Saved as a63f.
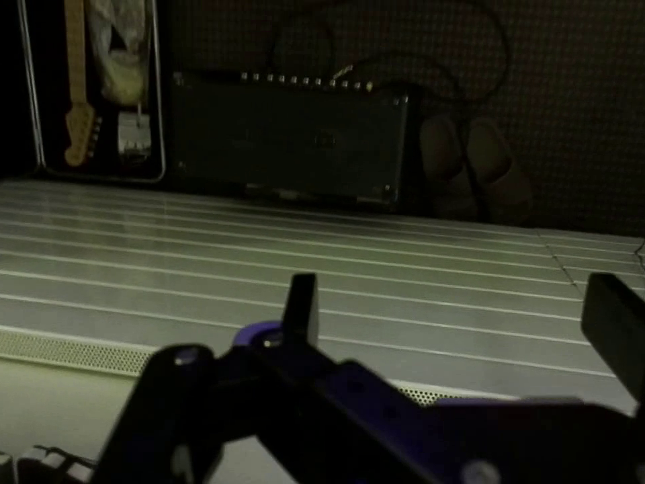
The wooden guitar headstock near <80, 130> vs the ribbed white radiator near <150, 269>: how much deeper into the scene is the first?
About 65.0 cm
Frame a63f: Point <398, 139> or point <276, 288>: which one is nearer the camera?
Point <276, 288>
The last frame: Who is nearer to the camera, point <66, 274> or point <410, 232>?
Point <66, 274>
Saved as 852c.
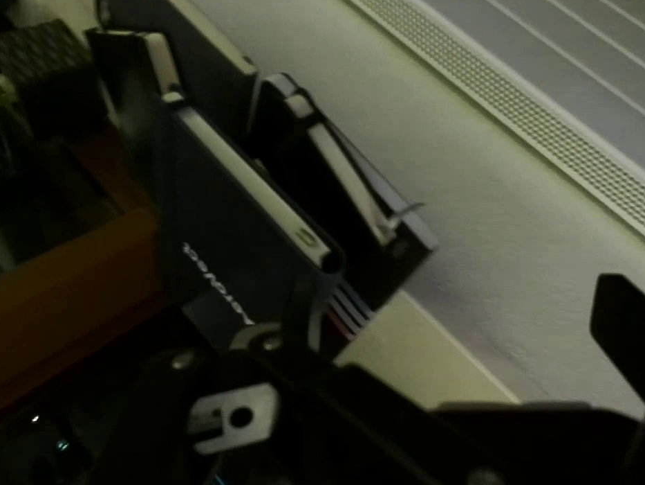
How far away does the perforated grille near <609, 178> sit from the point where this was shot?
About 36.8 cm
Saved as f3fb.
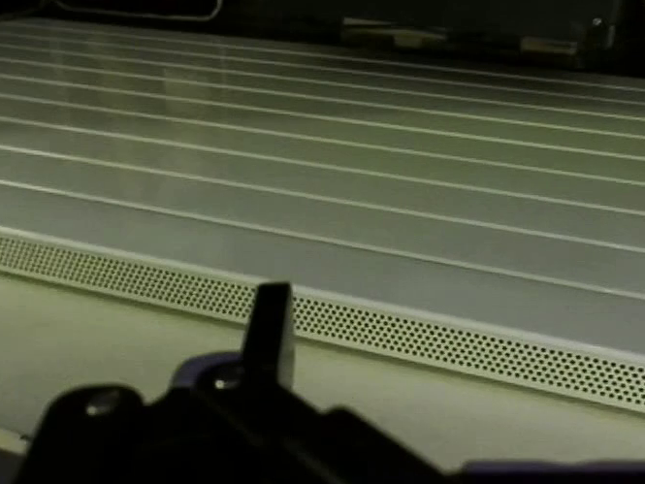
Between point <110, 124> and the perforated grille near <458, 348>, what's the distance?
About 51.1 cm
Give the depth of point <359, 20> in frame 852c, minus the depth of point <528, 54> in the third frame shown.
-64.3 cm
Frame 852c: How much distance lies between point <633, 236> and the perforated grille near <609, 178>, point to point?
About 4.7 cm
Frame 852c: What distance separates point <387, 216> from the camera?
About 25.0 cm
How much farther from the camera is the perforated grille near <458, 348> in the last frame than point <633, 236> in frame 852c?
8.8 cm
